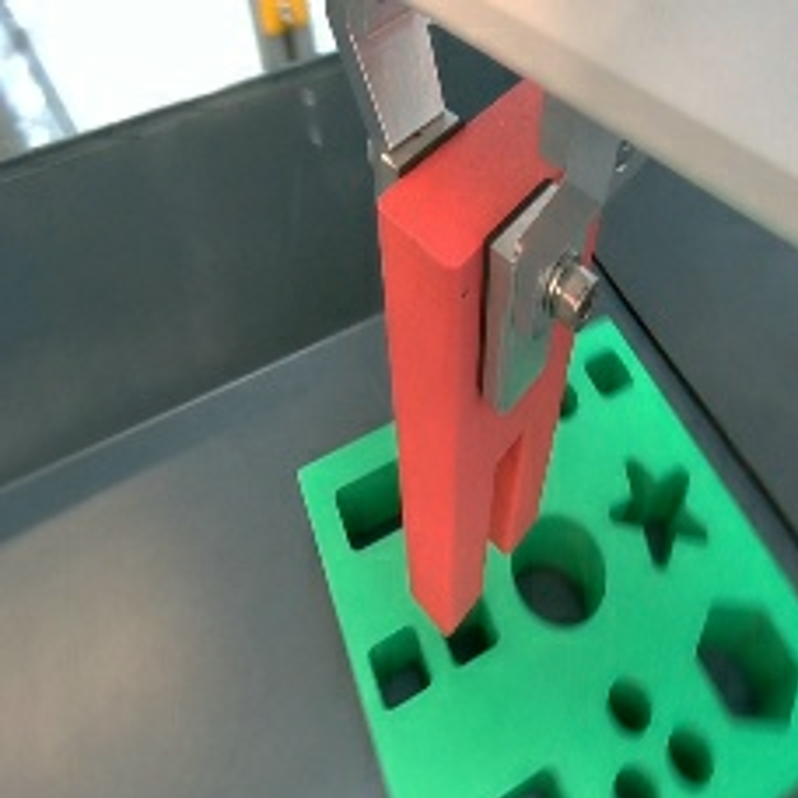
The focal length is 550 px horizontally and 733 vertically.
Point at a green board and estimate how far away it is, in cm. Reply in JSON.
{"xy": [642, 673], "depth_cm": 27.6}
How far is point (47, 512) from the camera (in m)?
0.38
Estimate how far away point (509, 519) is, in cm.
22.3
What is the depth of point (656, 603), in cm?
29.2
